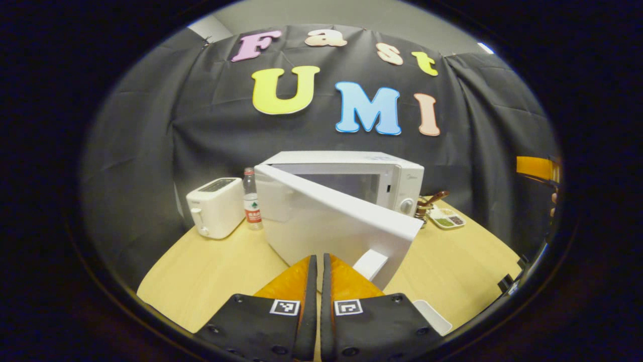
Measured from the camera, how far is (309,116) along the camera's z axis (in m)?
0.69

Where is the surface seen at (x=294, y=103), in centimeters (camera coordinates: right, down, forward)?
(-12.8, -43.0, 66.3)

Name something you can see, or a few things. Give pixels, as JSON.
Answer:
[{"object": "boxy white microwave oven", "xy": [351, 176]}]

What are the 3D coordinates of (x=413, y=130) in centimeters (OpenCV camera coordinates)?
(51.9, -34.0, 75.2)

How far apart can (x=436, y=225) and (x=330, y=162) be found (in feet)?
1.76

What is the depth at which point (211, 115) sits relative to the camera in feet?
1.98

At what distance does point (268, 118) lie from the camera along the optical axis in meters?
0.66

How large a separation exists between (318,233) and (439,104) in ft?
3.81

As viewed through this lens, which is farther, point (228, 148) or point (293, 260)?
point (228, 148)

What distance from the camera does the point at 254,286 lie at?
278 mm

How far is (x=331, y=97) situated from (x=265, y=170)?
608 millimetres

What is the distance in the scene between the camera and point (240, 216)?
0.56 m

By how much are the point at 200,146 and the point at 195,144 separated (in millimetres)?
35

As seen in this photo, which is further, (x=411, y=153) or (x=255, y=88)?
(x=411, y=153)

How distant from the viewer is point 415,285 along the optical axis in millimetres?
263

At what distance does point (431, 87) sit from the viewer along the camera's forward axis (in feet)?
2.29

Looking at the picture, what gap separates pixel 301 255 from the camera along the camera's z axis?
25.7 centimetres

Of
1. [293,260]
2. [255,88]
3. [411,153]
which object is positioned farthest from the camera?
[411,153]
